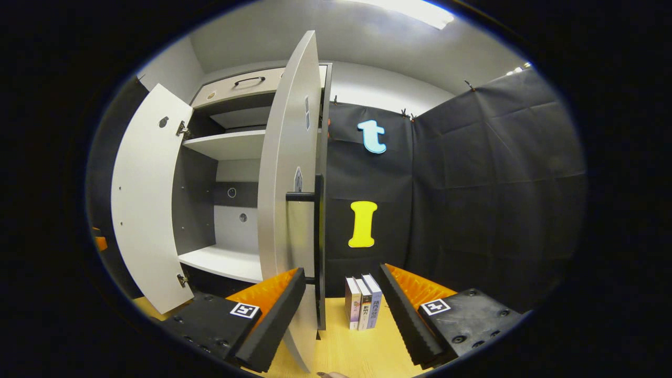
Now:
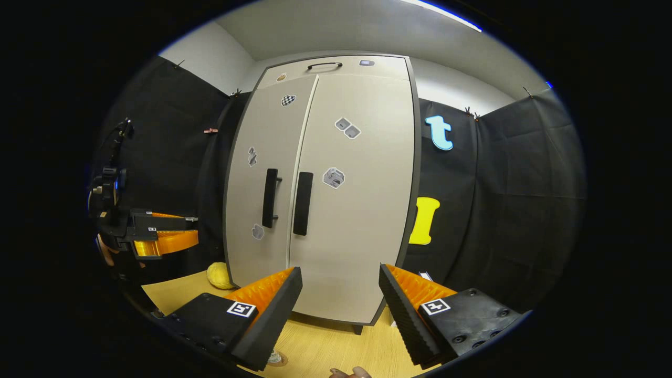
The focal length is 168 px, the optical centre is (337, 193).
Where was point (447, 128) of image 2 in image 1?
[380, 131]
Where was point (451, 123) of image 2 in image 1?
[385, 126]
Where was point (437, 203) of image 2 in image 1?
[374, 206]
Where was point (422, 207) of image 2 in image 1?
[359, 211]
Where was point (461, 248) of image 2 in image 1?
[409, 246]
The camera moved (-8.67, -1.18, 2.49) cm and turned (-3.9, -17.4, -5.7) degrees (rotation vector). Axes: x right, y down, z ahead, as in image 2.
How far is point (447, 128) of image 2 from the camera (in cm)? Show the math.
Match in image 1: (380, 131)
Lens distortion: too large to triangulate
Estimated depth ≈ 87.4 cm
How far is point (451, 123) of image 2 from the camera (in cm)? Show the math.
Match in image 1: (385, 126)
Lens distortion: too large to triangulate
Estimated depth ≈ 87.2 cm
